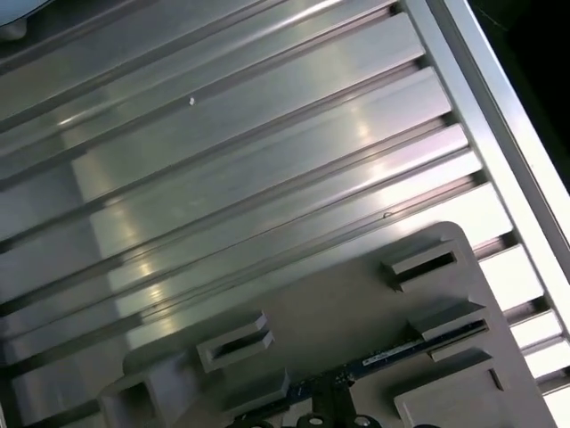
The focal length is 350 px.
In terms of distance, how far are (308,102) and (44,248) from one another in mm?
169

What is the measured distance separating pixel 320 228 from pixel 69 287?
143 mm

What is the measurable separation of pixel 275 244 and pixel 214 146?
2.51 inches

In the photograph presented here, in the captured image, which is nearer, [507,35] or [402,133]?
[402,133]

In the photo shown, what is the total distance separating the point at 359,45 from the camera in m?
0.195

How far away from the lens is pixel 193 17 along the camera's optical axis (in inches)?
7.91

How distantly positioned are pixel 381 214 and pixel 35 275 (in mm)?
196

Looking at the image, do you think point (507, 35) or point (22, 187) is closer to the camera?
point (22, 187)

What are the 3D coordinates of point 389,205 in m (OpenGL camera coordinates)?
(0.057, 0.007, -0.190)

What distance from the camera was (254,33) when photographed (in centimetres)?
19.8

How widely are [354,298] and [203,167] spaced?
107 millimetres

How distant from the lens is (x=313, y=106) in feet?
0.638

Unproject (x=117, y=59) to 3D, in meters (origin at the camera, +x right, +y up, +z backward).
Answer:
(-0.096, 0.091, -0.200)

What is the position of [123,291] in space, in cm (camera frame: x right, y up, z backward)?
(-8.9, -4.0, -19.4)

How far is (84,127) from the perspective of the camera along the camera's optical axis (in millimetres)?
199

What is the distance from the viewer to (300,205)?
192mm

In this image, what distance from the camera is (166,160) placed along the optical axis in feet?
0.643

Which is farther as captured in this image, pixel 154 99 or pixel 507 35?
pixel 507 35

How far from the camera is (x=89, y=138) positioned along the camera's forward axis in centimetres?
19.8

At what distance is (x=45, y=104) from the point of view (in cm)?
20.0

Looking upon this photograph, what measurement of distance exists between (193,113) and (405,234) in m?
0.133
